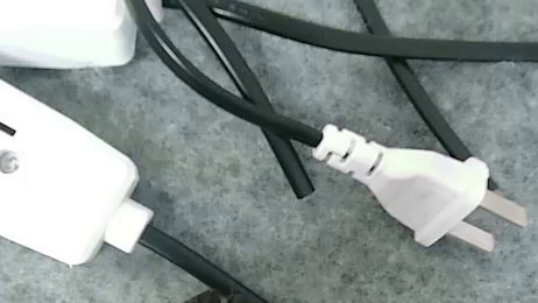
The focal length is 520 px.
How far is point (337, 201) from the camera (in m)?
0.141
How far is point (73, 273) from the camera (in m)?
0.134
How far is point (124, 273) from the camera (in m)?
0.135
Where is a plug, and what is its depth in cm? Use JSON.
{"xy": [426, 192], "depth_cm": 12.3}
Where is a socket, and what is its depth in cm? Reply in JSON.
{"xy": [8, 173], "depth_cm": 11.3}
